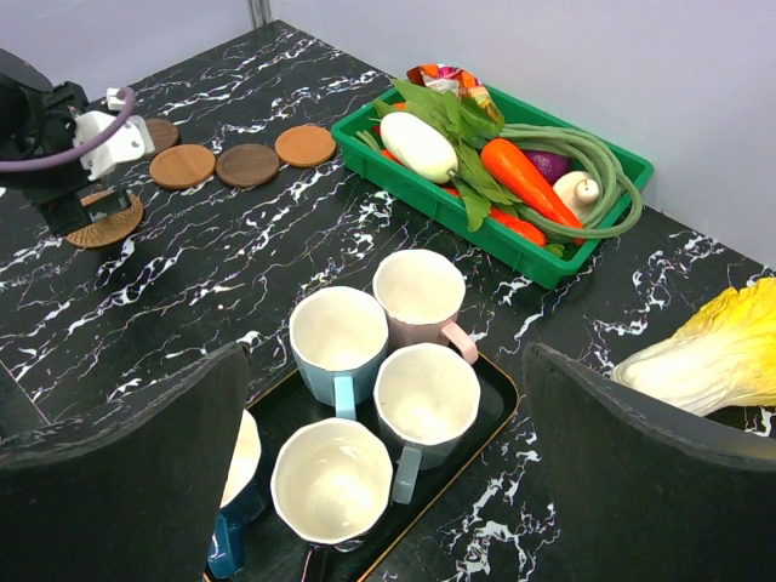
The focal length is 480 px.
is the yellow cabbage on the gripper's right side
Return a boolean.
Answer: True
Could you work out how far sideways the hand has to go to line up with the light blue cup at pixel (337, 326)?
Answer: Left by 1.8 inches
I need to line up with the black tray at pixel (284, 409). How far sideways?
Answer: Left by 4.1 inches
